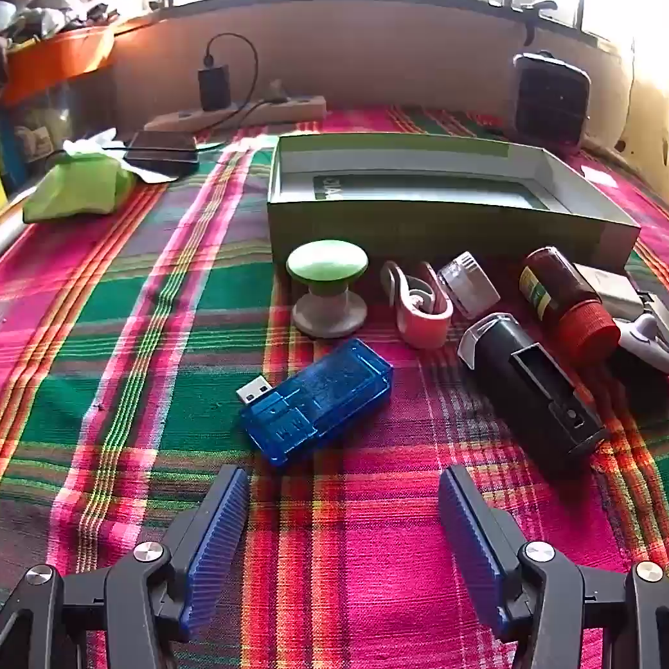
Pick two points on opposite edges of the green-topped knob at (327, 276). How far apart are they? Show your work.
Real size ≈ 4.3 cm
Edge pixels: (327, 240), (327, 337)
Apparent size = 337 - 240 = 97 px
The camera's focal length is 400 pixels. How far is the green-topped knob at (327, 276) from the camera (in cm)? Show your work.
Distance = focal length * real size / apparent size = 400 * 4.3 / 97 = 17.7 cm
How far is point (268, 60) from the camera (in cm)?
48.7
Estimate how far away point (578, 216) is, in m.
0.194
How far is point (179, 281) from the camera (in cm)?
20.2
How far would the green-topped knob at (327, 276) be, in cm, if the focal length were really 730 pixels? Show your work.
Distance = focal length * real size / apparent size = 730 * 4.3 / 97 = 32.4 cm
